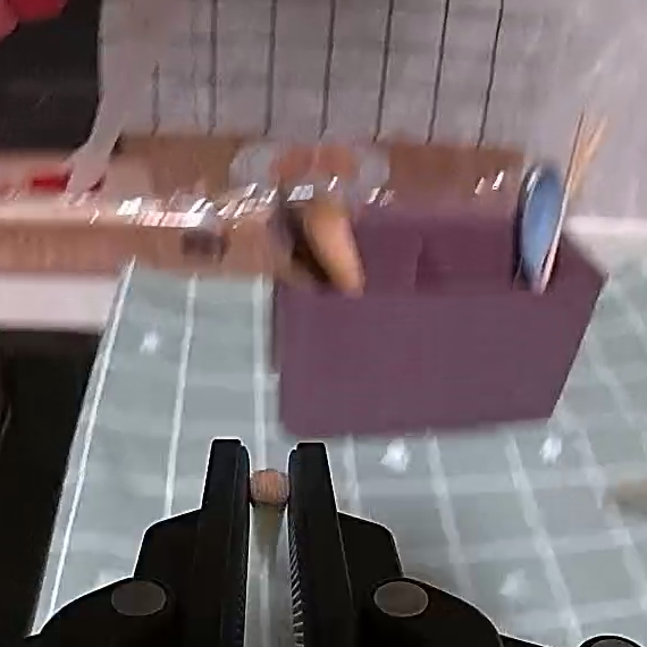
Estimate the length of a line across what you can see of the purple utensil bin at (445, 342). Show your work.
True span ≈ 13.3 cm
Edge pixels: (433, 211), (441, 429)
Span in pixels = sqrt((441 - 433)^2 + (429 - 211)^2) = 218 px
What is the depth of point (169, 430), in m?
0.402
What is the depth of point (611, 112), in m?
0.497
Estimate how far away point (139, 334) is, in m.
0.468
